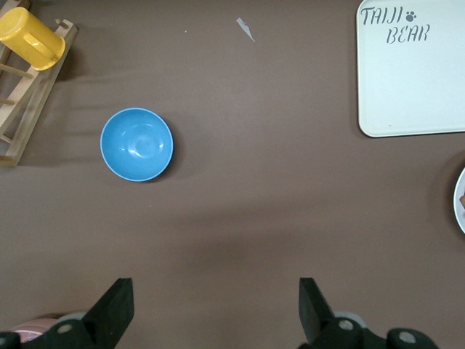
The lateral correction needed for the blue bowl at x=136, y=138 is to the left.
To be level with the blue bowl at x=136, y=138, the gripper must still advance 394 millimetres.
